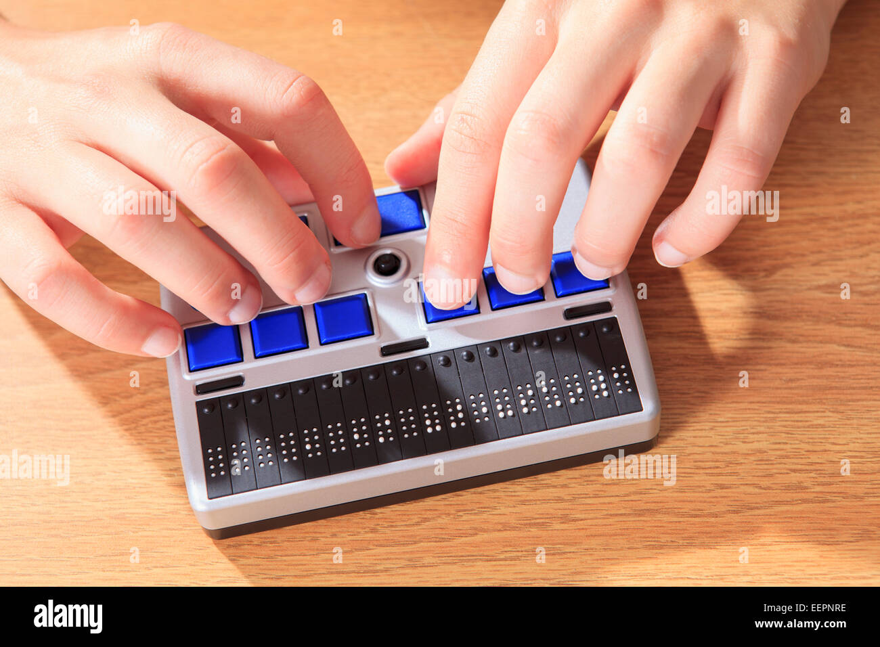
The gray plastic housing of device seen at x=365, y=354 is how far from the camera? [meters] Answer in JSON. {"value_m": 0.276}
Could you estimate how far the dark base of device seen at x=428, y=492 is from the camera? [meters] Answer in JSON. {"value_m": 0.274}
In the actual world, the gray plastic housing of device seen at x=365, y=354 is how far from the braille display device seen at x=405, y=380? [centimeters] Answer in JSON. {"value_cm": 1.3}
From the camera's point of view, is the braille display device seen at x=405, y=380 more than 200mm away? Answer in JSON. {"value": true}
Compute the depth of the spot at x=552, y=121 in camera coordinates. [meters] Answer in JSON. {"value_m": 0.257}
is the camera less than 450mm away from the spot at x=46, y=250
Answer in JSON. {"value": true}
